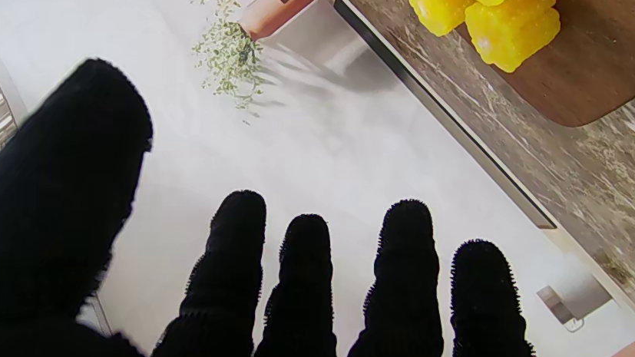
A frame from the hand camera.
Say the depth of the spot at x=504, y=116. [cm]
It's roughly 45.0 cm from the lens.
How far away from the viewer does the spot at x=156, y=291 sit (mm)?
Its depth is about 707 mm.
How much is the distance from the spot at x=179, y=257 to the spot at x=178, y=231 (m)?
About 0.046 m, straight-line.
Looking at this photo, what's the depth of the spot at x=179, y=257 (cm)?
Estimated at 71.3 cm.
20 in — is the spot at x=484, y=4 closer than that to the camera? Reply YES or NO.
YES
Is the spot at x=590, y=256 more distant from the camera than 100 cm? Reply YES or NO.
NO
